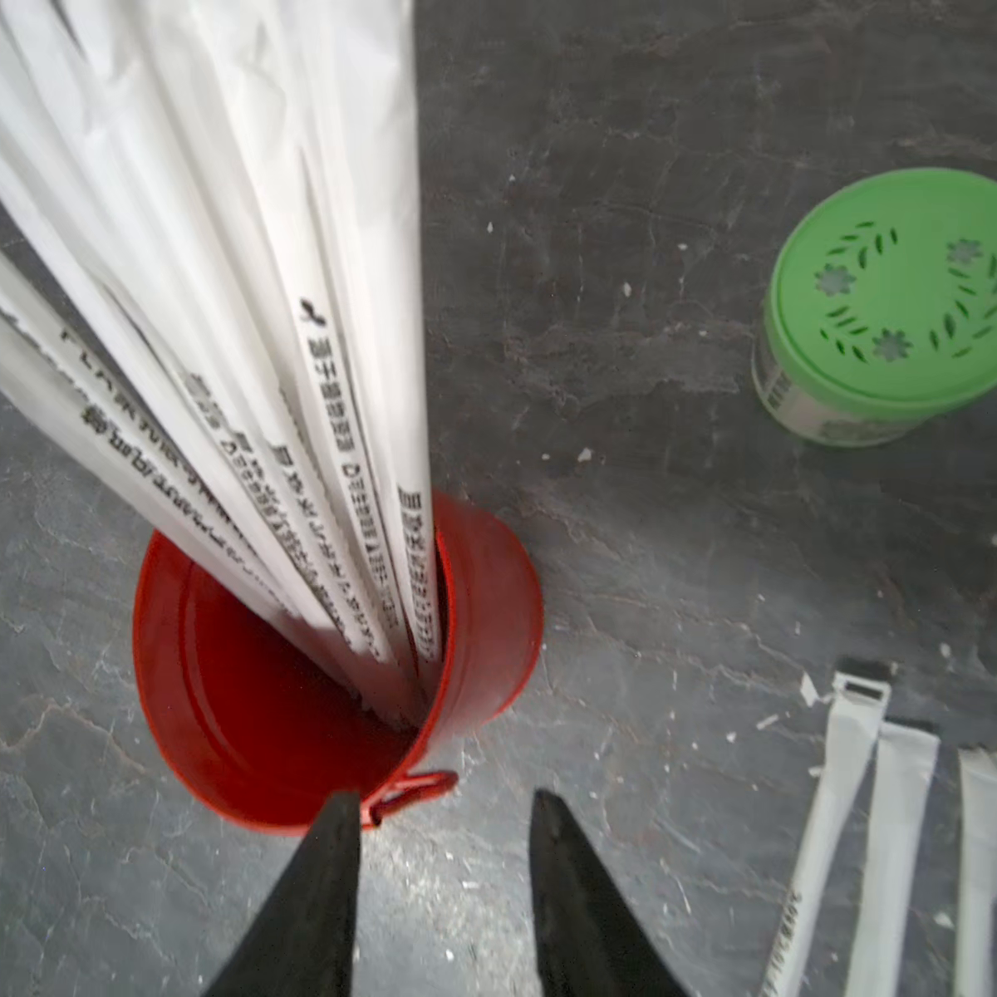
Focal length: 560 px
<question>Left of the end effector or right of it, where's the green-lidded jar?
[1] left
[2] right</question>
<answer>[2]</answer>
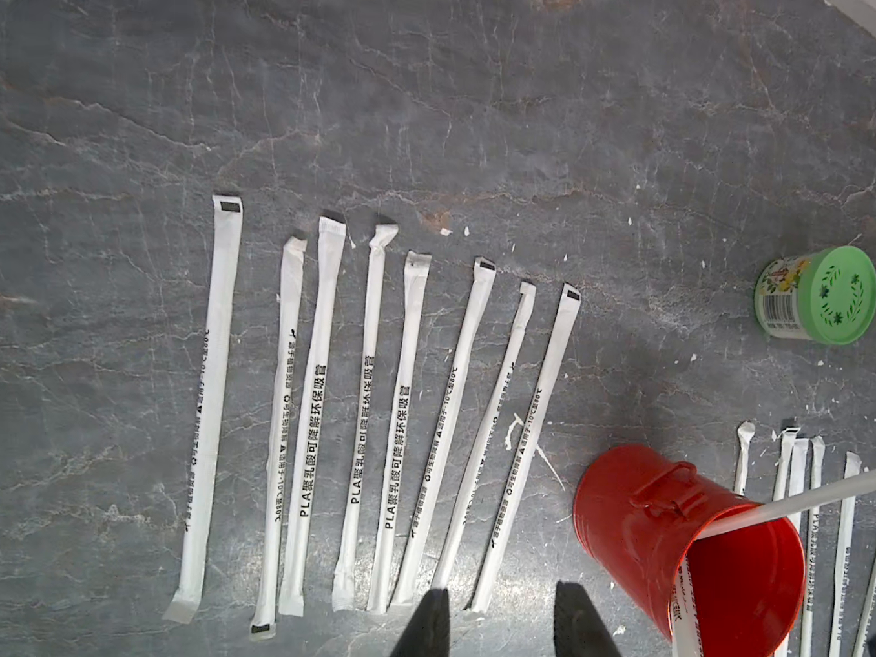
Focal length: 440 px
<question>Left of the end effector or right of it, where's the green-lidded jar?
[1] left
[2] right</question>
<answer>[2]</answer>
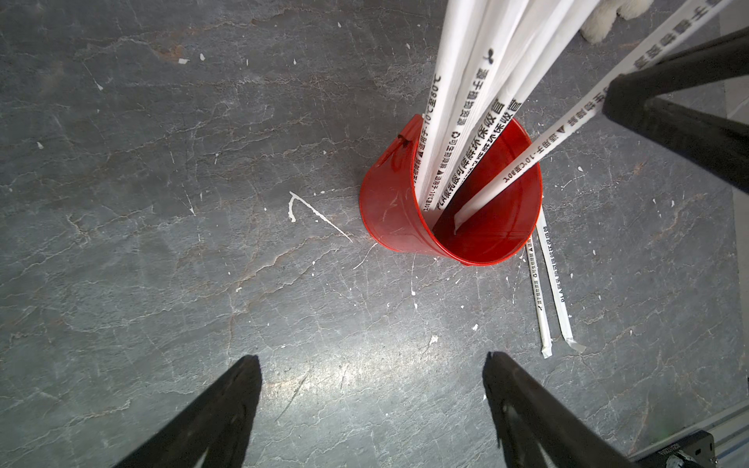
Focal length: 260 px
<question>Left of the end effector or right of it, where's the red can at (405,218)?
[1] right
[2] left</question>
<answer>[1]</answer>
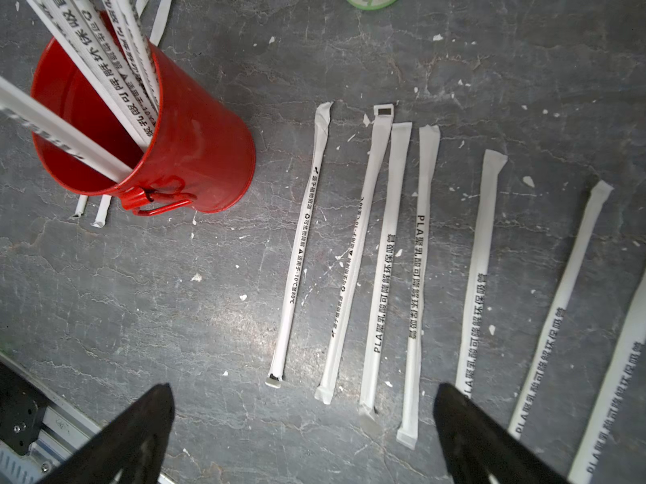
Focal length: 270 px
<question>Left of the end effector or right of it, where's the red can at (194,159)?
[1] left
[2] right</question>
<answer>[1]</answer>
